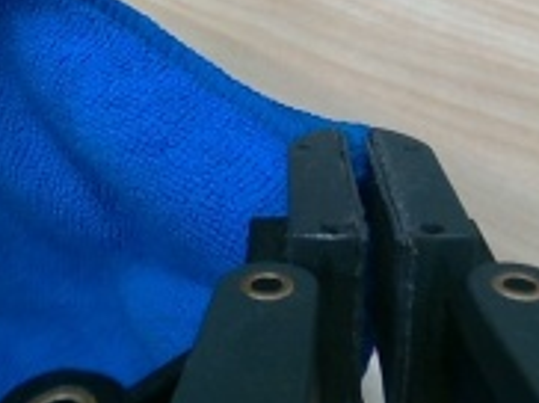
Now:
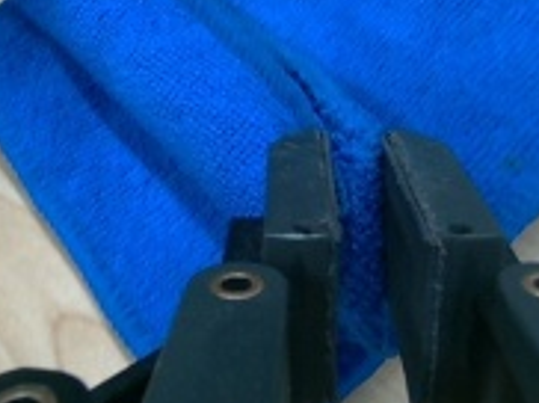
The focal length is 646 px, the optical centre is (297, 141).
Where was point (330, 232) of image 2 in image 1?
on the gripper
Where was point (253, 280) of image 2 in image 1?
on the gripper
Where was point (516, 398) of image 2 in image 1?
on the gripper
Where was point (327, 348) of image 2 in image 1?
on the gripper
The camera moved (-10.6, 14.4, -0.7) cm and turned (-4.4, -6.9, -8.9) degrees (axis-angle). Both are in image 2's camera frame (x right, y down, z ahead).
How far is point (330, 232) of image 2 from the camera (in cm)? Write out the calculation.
Match in image 1: it moves with the camera, so can't triangulate
Depth by eye ≈ 7.5 cm
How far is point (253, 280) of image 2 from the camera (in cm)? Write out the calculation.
Match in image 1: it moves with the camera, so can't triangulate
Depth by eye ≈ 6.9 cm
